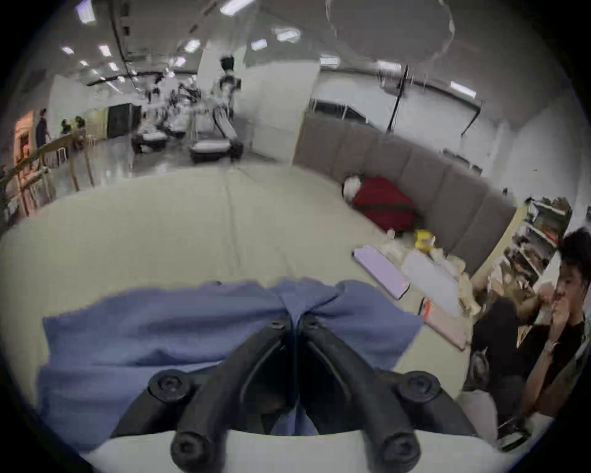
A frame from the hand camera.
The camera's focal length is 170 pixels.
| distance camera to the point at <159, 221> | 33 centimeters |
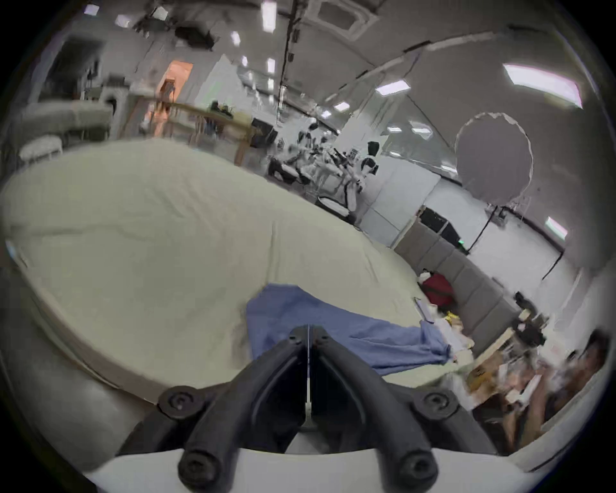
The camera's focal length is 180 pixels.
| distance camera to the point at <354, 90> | 541 centimeters |
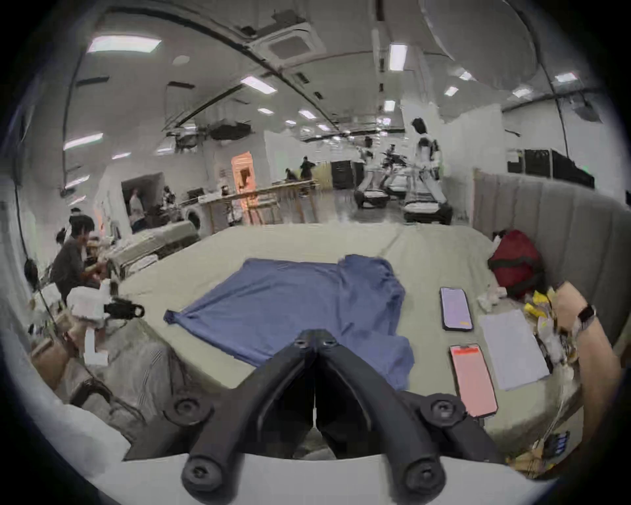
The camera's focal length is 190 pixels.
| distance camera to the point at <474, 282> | 45 centimeters |
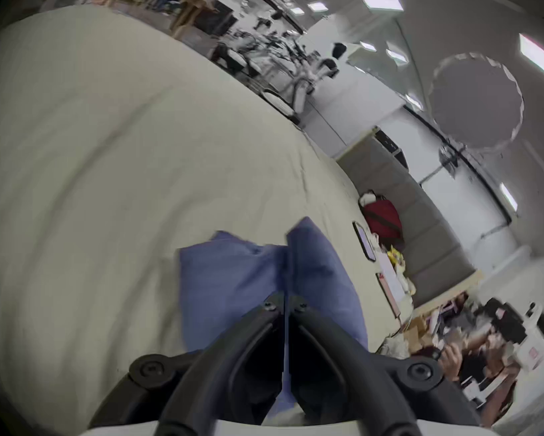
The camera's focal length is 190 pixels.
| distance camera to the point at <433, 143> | 472 centimeters |
